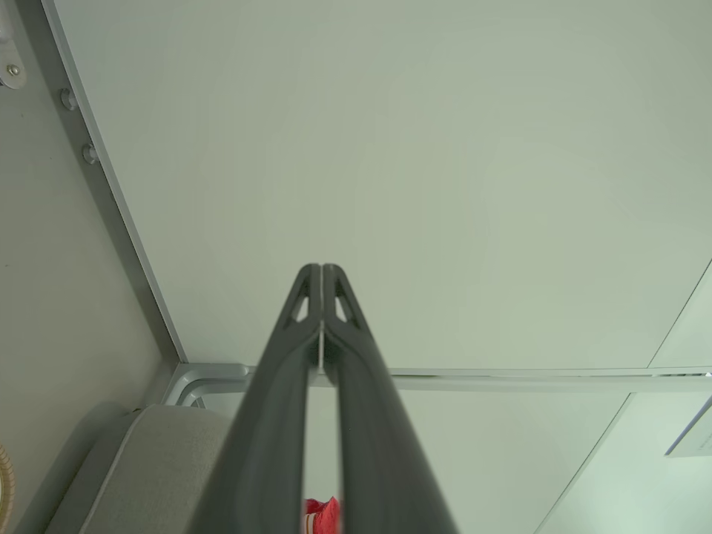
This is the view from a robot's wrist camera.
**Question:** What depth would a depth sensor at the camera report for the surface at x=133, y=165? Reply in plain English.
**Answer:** The range from the camera to the surface at x=133, y=165 is 59.2 cm.

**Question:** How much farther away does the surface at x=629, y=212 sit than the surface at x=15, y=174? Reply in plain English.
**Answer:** The depth offset of the surface at x=629, y=212 relative to the surface at x=15, y=174 is 16.5 cm.

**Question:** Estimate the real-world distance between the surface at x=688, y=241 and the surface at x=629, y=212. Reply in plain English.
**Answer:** As the crow flies, the surface at x=688, y=241 to the surface at x=629, y=212 is 13.4 cm.

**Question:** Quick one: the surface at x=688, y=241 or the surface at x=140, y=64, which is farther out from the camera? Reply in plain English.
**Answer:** Depth comparison of the surface at x=140, y=64 and the surface at x=688, y=241: the farther is the surface at x=688, y=241.

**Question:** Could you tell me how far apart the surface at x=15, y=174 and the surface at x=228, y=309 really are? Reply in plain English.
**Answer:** A straight line from the surface at x=15, y=174 to the surface at x=228, y=309 would be 45.6 cm long.

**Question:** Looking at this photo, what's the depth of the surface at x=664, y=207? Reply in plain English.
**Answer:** Along the camera's viewing axis, the surface at x=664, y=207 is 63.4 cm out.

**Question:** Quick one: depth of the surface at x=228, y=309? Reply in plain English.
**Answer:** The distance from the camera to the surface at x=228, y=309 is 78.9 cm.

